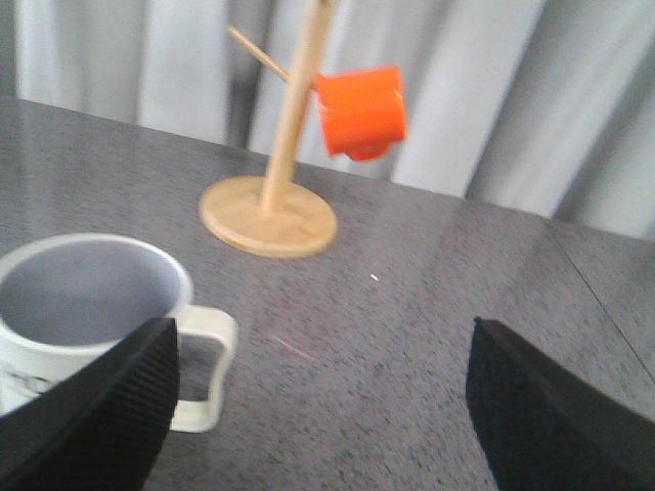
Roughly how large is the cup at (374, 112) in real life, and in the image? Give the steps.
True size ≈ 7.0 cm
Opposite edges: (320, 120), (405, 109)
Apparent size = √((405 - 320)² + (120 - 109)²) = 86 px
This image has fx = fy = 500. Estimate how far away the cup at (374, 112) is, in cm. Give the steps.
Depth = focal length × true size / apparent size = 500 × 7.0 / 86 = 40.7 cm
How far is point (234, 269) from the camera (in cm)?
41.7
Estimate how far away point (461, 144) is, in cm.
60.2
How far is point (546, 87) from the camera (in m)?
0.571
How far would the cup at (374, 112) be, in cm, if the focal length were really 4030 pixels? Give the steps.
Depth = focal length × true size / apparent size = 4030 × 7.0 / 86 = 328.0 cm
